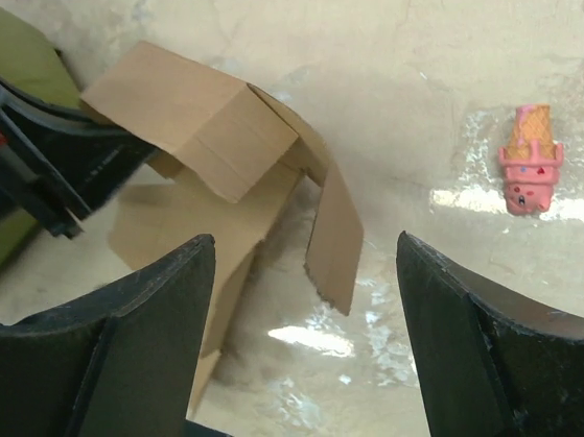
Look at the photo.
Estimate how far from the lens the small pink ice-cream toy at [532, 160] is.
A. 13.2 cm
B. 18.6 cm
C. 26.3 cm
C.
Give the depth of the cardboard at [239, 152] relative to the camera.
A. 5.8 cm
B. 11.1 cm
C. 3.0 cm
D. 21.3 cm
D.
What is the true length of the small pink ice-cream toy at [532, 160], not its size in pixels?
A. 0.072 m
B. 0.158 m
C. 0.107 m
A.
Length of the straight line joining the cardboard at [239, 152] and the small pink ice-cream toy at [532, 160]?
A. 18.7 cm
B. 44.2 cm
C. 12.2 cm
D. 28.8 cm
A.
